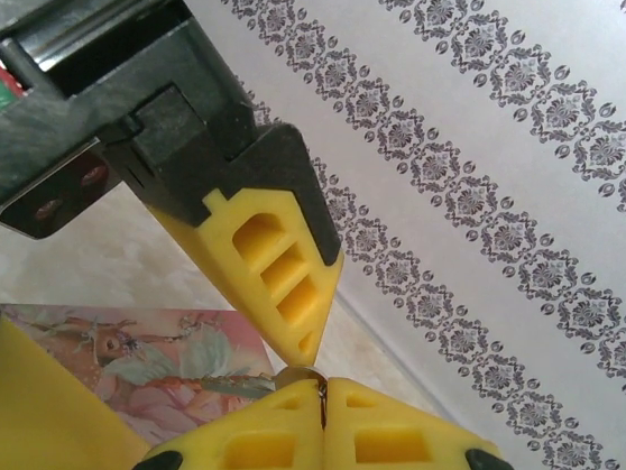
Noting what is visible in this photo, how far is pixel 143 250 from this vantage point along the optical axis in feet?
1.46

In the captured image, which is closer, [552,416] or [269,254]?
[269,254]

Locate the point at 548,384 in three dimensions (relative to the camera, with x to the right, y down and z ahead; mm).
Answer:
(281, 178, 520)

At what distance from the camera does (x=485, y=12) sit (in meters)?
0.49

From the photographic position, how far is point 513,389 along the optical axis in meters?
0.54

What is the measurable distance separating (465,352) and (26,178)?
1.885 feet

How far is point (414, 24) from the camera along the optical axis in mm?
524

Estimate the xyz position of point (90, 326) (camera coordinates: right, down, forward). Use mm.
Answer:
(-130, 54, 257)

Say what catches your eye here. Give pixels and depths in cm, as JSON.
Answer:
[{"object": "key", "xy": [321, 393], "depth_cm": 8.4}]

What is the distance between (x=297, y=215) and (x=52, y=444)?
0.06m

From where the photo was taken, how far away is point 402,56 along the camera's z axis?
1.764 ft

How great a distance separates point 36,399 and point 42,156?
5.4cm

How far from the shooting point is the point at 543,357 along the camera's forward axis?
518mm

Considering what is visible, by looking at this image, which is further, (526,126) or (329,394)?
(526,126)

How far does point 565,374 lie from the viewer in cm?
50.9

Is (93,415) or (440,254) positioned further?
(440,254)

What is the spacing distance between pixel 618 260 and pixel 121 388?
49.2 centimetres

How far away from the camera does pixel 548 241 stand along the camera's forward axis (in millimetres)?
496
